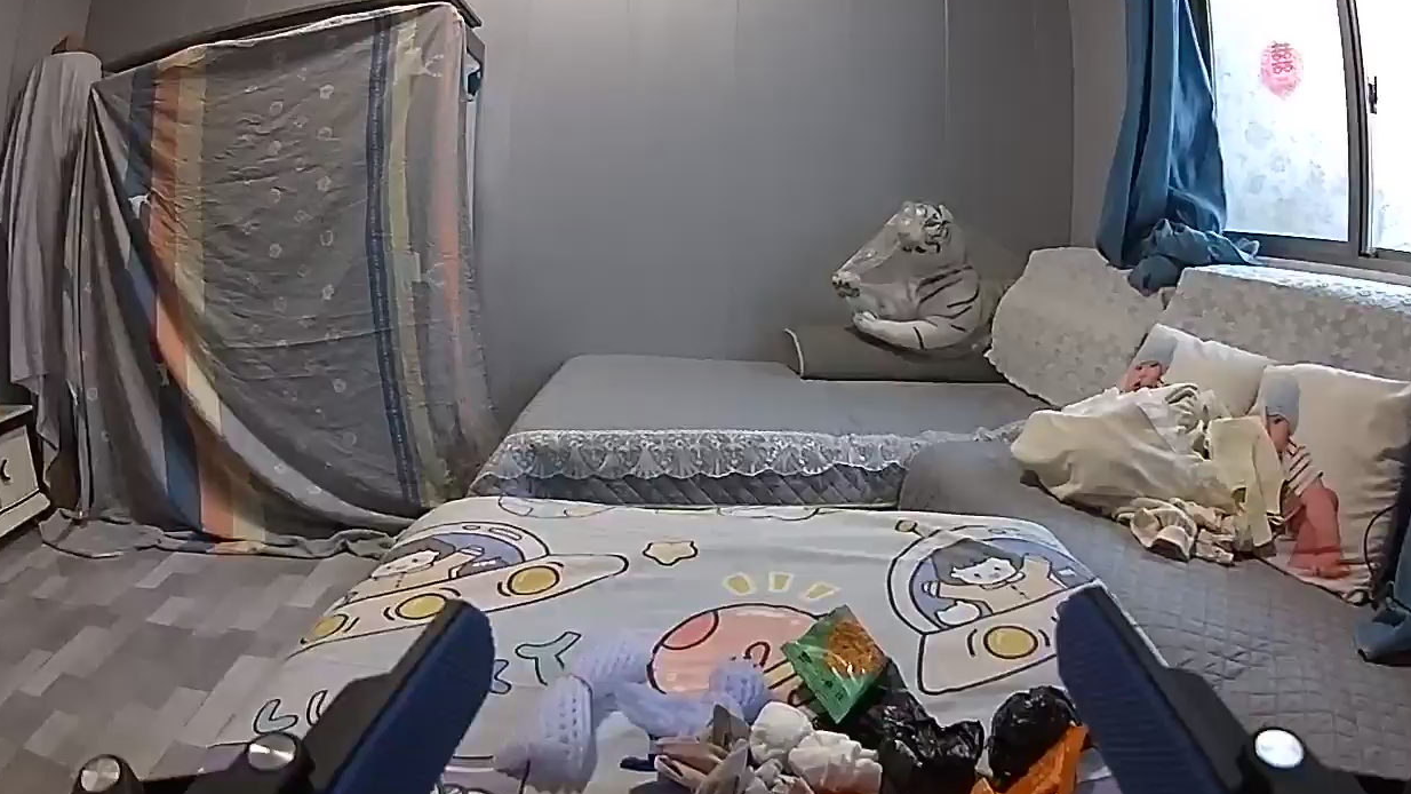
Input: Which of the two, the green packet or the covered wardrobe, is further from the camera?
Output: the covered wardrobe
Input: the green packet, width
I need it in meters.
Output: approx. 0.06m
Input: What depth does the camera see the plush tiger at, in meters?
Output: approx. 2.36m
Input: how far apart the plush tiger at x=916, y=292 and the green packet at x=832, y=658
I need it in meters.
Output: approx. 2.03m
